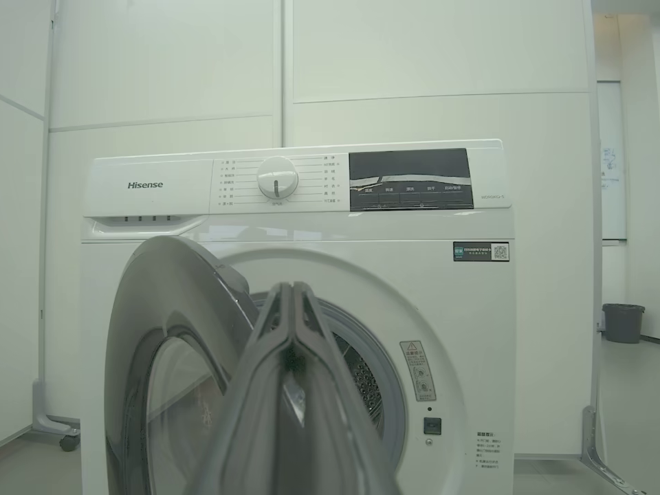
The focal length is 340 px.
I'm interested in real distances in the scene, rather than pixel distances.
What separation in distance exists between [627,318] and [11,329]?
376.6cm

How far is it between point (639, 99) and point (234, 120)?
3.153 meters

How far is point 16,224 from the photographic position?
99.3 cm

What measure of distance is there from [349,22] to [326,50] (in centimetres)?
11.2

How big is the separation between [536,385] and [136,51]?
5.462 ft

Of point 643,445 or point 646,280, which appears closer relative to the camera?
point 643,445

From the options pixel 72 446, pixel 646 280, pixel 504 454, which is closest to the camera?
pixel 504 454

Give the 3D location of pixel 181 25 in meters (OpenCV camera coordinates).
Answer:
(-0.487, -0.739, 1.040)

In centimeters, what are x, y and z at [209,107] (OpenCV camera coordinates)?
(-39.1, -45.6, 105.1)

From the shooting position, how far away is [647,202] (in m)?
2.667

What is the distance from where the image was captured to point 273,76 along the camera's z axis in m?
1.046

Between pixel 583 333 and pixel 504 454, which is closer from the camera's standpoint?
pixel 504 454

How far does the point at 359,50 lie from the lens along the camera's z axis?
1049mm

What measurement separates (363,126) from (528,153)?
495 mm

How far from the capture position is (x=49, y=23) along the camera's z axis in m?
1.027

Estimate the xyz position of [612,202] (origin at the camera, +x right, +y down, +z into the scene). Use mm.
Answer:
(2200, -355, 2851)

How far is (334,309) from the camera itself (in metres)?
0.448

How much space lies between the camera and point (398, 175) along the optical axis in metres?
0.446

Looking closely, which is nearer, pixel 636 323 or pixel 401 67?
pixel 401 67

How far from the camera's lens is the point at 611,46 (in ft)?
9.237

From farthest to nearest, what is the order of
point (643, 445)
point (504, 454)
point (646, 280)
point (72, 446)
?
point (646, 280) → point (643, 445) → point (72, 446) → point (504, 454)

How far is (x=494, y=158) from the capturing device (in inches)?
17.80

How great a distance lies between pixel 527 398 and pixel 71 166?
1.660 meters
